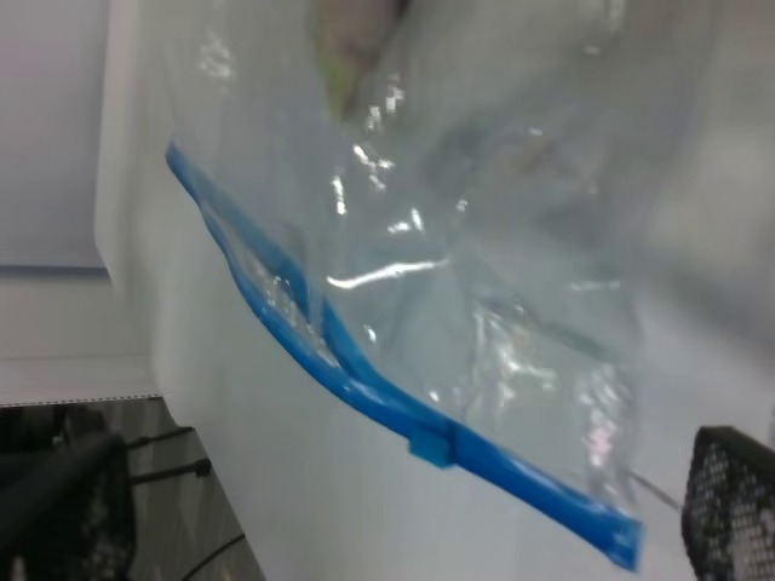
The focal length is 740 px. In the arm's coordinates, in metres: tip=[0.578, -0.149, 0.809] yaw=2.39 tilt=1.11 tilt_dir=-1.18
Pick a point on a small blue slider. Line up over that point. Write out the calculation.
Small blue slider: pixel (432, 447)
Going straight down, the gripper lands at: (718, 428)
Offset right in the picture ≈ -0.033 m
Offset up in the picture ≈ -0.005 m
Picture right, in the arm's axes = (cos(yaw), sin(yaw)) = (cos(2.39), sin(2.39)) = (-0.731, 0.683)
Picture up, in the arm's axes = (-sin(yaw), cos(yaw)) = (-0.683, -0.731)
Move = offset right · picture right + offset up · picture up = -0.033 · (-0.731, 0.683) + (-0.005) · (-0.683, -0.731) = (0.028, -0.019) m
Target = tip + move = (0.578, -0.149) + (0.028, -0.019) = (0.606, -0.168) m
Length of the move = √(0.028² + (-0.019)²) = 0.034 m
Lined up before the move (within 0.02 m)? 0.034 ≥ 0.02, so no
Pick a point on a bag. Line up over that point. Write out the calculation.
Bag: pixel (484, 242)
Going straight down, the gripper lands at: (718, 428)
Offset right in the picture ≈ -0.078 m
Offset up in the picture ≈ 0.043 m
Picture right, in the arm's axes = (cos(yaw), sin(yaw)) = (cos(2.39), sin(2.39)) = (-0.731, 0.683)
Picture up, in the arm's axes = (-sin(yaw), cos(yaw)) = (-0.683, -0.731)
Move = offset right · picture right + offset up · picture up = -0.078 · (-0.731, 0.683) + 0.043 · (-0.683, -0.731) = (0.028, -0.085) m
Target = tip + move = (0.578, -0.149) + (0.028, -0.085) = (0.606, -0.234) m
Length of the move = √(0.028² + (-0.085)²) = 0.089 m
Lined up before the move (within 0.02 m)? 0.089 ≥ 0.02, so no
